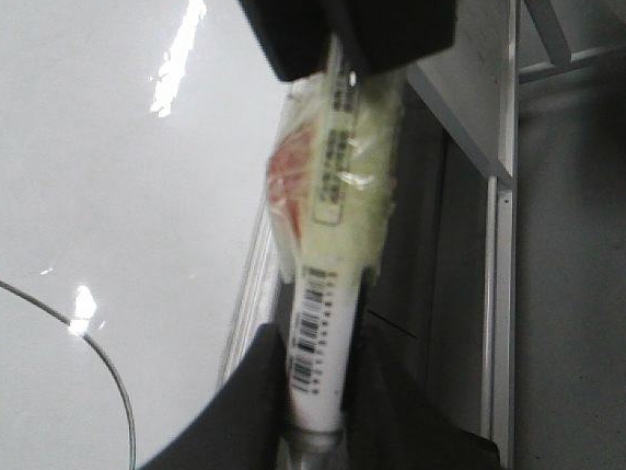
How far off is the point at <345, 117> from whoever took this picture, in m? I'd estimate 0.098 meters.
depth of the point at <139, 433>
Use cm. That's 23.1 centimeters.
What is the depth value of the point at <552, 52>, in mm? 1134 millimeters, roughly.
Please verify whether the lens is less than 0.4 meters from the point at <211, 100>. yes
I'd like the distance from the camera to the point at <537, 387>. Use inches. Depth: 38.2 inches.
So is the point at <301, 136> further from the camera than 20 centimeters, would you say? no
